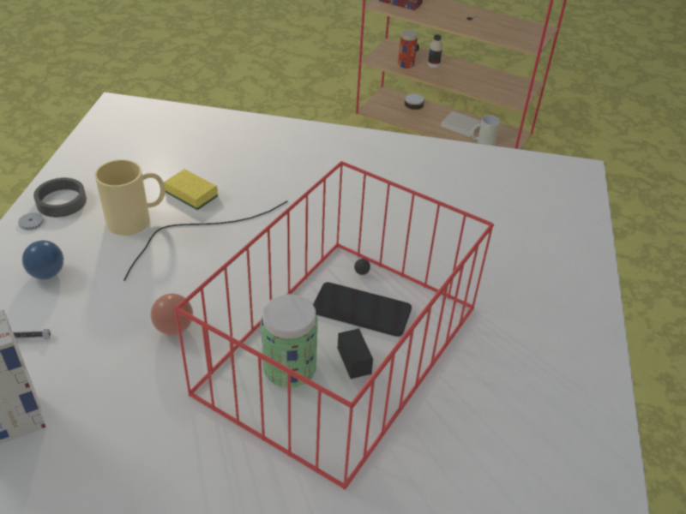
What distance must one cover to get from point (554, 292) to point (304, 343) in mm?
491

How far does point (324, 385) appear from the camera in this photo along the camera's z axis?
1.138 m

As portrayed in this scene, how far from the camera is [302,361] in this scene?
109.1cm

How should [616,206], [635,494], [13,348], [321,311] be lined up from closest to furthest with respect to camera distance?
[13,348]
[635,494]
[321,311]
[616,206]

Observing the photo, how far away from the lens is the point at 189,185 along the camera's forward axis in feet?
4.729

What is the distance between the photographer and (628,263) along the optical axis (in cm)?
258.0

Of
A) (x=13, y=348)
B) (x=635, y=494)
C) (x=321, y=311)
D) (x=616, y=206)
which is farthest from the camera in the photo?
(x=616, y=206)

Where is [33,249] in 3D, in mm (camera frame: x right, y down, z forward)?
(-510, -12, 1235)

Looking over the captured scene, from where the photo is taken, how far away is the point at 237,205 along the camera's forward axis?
4.741 ft

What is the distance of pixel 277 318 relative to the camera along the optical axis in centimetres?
106.3

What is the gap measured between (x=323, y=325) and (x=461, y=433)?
11.34 inches

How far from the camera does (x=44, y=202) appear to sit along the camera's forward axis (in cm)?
142.6

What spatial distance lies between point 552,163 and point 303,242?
0.589m

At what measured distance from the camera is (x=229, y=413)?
1.094 metres

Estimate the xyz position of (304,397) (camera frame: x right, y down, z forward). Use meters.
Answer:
(-0.057, 0.211, 1.120)

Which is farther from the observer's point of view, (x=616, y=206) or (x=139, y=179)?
(x=616, y=206)

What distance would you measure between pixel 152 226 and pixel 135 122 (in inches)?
14.07

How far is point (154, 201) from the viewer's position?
1391 mm

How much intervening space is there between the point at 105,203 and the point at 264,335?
17.72 inches

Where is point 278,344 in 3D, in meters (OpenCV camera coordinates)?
(-0.092, 0.125, 1.062)

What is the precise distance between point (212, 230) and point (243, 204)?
0.094 m

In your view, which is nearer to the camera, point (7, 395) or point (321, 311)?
point (7, 395)
